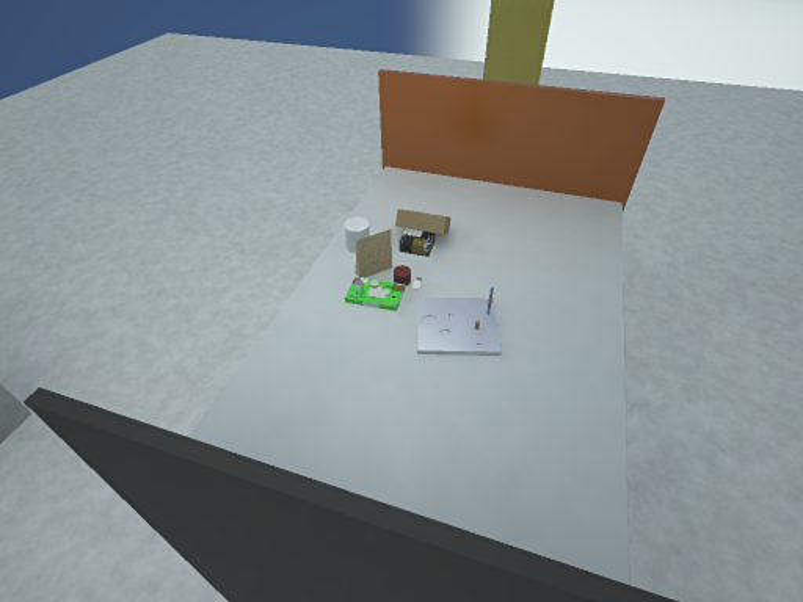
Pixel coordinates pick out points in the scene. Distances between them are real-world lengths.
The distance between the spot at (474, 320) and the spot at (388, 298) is 18.5 centimeters.
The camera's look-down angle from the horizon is 44°.
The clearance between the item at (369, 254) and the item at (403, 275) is 3.2 centimeters.
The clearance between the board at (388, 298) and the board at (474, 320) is 3.5 centimeters.
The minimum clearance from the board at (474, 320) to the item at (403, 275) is 5.4 centimeters.
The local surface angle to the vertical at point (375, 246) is 0°.
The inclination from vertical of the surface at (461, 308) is 90°.
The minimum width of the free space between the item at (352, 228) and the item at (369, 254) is 5.9 centimeters.
